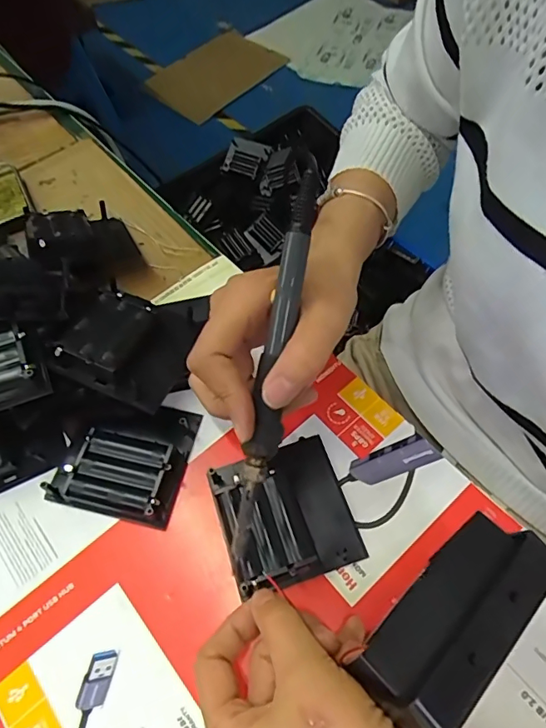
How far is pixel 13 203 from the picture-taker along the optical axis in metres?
0.424

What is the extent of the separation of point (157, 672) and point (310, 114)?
101.5cm

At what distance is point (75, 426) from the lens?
13.09 inches

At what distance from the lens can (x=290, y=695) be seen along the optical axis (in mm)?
195

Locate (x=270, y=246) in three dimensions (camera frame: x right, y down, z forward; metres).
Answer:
(-0.005, -0.214, 0.883)

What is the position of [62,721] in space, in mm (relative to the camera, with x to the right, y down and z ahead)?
(-110, 187, 254)

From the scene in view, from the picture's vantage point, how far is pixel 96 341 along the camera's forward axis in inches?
11.97

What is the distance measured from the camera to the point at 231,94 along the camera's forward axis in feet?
6.005

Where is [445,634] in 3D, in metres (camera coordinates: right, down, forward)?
(0.069, 0.108, 0.194)

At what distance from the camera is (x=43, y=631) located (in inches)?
10.85

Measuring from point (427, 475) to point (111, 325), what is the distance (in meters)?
0.224

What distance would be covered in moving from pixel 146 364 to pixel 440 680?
8.89 inches

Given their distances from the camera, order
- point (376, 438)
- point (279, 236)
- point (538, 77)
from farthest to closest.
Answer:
point (279, 236), point (376, 438), point (538, 77)

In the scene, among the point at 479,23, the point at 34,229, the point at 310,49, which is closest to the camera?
the point at 479,23

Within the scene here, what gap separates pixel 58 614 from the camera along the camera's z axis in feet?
0.919

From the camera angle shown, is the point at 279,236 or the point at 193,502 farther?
the point at 279,236

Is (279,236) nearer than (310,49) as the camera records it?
Yes

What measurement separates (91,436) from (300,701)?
19.6 cm

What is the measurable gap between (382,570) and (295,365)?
0.456 ft

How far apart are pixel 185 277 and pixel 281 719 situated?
30.1cm

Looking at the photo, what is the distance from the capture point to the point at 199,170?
35.64 inches

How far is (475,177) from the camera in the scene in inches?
11.12

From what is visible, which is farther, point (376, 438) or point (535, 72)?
point (376, 438)
